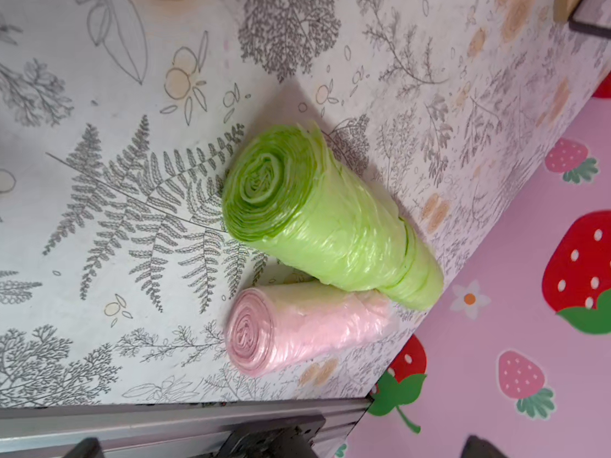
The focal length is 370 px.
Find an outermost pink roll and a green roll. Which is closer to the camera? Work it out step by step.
Outermost pink roll: pixel (294, 322), depth: about 22.4 cm
Green roll: pixel (301, 210), depth: about 15.4 cm
Compare the depths: 15.4 < 22.4
Closer: green roll
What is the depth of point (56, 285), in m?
0.15
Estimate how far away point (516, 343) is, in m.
0.57
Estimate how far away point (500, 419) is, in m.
0.55
